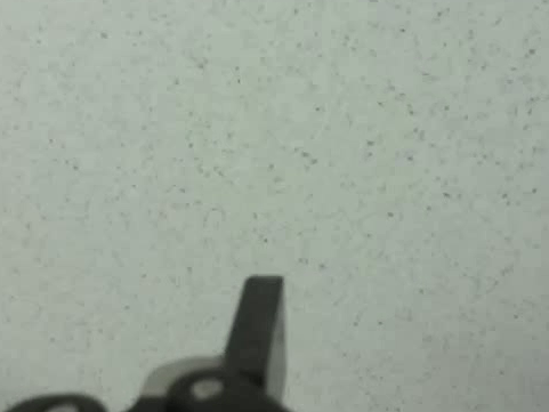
How far does the camera sit from the surface at 114,146? In centimeters, please.
36.0 cm
Which of the surface at 332,363 and the surface at 538,172 is the camera farther from?
The surface at 332,363
Let me know the depth of the surface at 10,14. In centimeters, please.
35.5 cm
Quick one: depth of the surface at 410,192? In centimeters, please.
32.1 cm
What's the 3D distance the surface at 410,192 to the surface at 361,5? In centimeters, please.
7.3 cm
